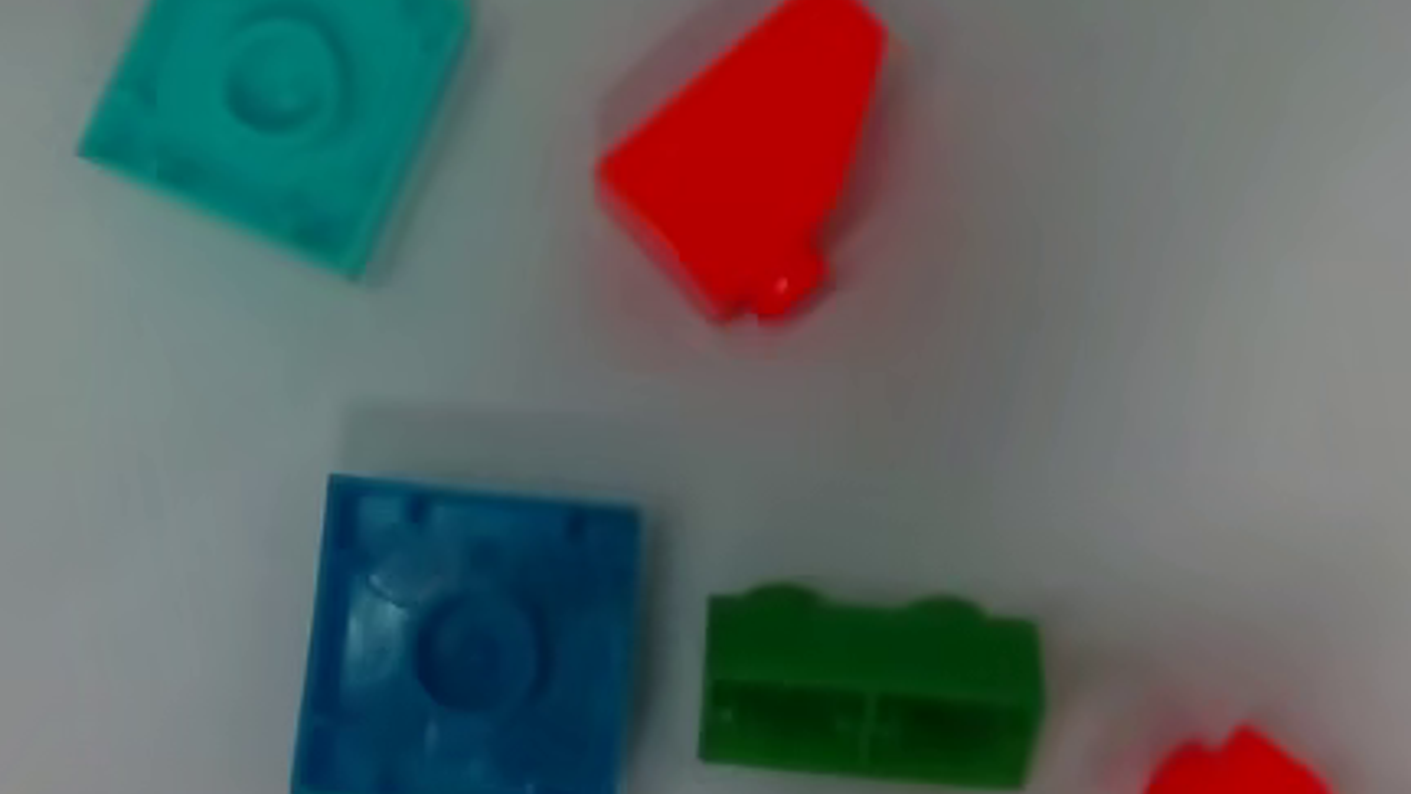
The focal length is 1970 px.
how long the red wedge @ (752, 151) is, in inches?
~1.2 in

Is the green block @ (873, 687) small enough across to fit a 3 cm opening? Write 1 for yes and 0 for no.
1

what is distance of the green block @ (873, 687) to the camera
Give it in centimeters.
~18.6 cm

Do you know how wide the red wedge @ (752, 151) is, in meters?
~0.020 m

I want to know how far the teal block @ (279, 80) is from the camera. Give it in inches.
~8.2 in

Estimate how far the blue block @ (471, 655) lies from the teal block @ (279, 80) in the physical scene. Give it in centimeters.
~6.2 cm

